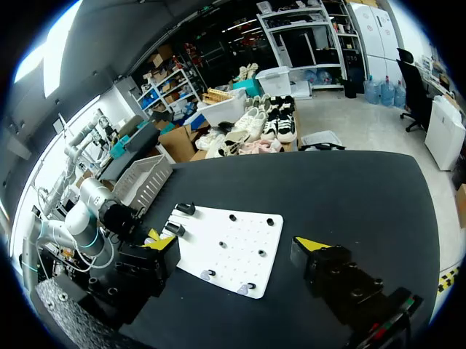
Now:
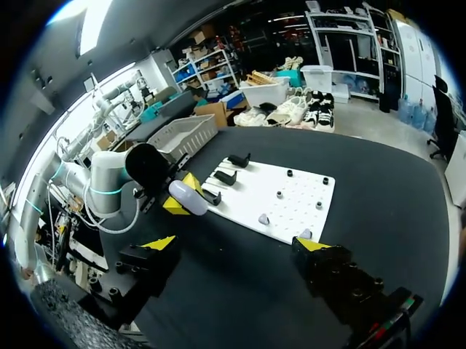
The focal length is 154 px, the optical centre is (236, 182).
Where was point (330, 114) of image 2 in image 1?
[290, 119]
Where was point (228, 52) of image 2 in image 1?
[186, 71]
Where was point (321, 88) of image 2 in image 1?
[280, 91]
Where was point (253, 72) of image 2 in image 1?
[209, 90]
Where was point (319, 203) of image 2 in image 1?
[261, 251]
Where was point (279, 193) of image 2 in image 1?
[222, 242]
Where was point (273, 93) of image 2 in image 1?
[230, 109]
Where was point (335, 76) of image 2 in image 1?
[295, 74]
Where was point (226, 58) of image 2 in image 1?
[185, 77]
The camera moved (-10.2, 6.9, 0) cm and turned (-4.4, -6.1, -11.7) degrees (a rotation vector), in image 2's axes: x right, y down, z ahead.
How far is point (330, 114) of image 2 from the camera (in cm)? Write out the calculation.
In image 1: (290, 119)
Lens distortion: too large to triangulate
Depth by eye ≈ 73.2 cm
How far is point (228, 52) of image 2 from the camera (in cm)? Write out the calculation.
In image 1: (186, 71)
Lens distortion: too large to triangulate
Depth by eye ≈ 250.7 cm
